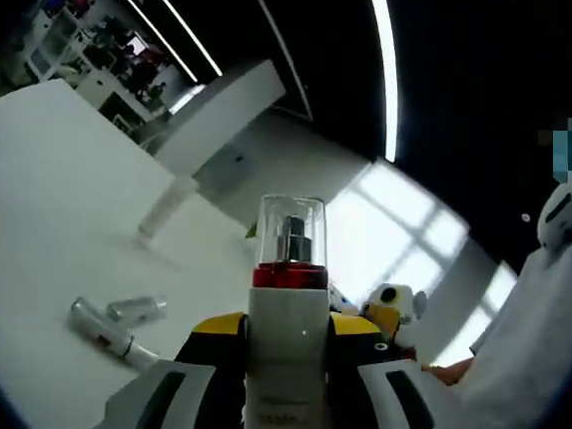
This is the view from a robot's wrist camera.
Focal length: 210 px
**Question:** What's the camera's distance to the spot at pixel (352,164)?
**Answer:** Roughly 117.4 in.

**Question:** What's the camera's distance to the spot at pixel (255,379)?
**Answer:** Roughly 3.0 in.

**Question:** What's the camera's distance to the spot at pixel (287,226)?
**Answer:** Roughly 3.8 in.

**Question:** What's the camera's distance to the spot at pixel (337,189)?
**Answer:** Roughly 112.9 in.

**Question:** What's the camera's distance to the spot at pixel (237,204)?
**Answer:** Roughly 125.1 in.

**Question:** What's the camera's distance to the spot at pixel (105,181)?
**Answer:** Roughly 15.5 in.

